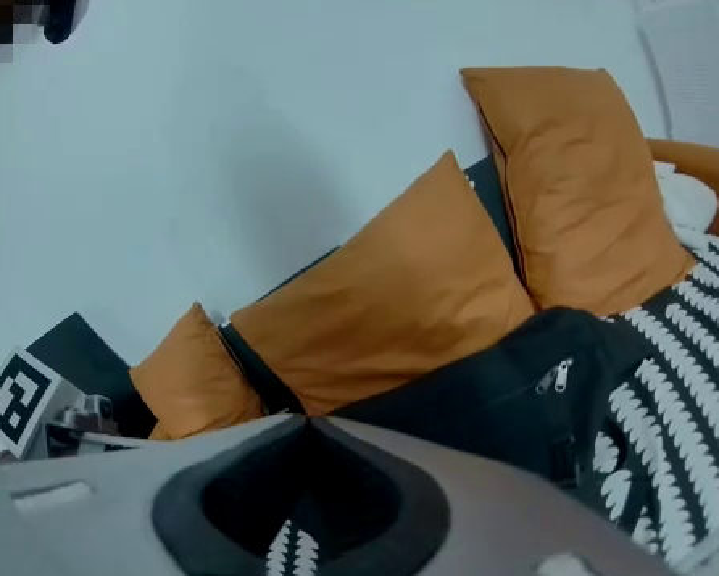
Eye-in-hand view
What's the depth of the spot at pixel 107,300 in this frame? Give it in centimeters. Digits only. 54.1
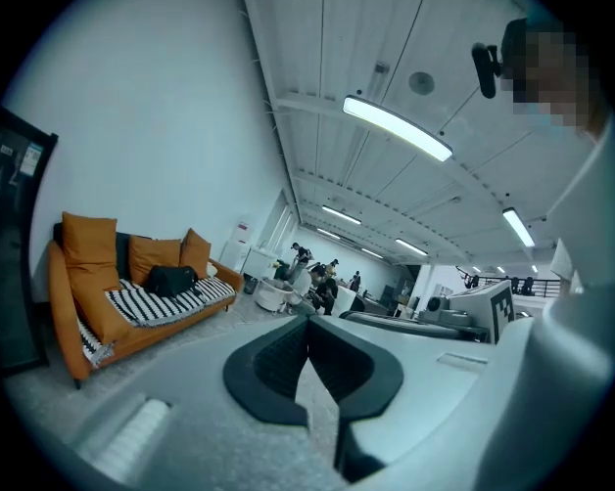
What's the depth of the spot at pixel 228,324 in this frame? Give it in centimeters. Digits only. 143.6
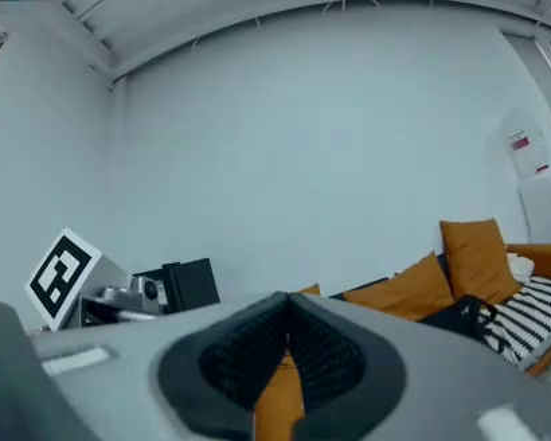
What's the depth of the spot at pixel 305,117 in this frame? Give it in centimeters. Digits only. 114.8
